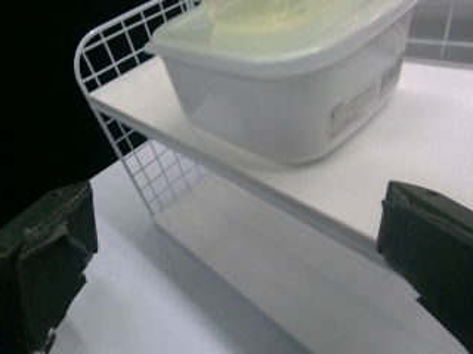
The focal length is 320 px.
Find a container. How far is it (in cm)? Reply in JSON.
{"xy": [284, 65], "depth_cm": 12.8}
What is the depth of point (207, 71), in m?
0.162
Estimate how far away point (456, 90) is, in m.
0.186
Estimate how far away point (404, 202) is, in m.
0.083
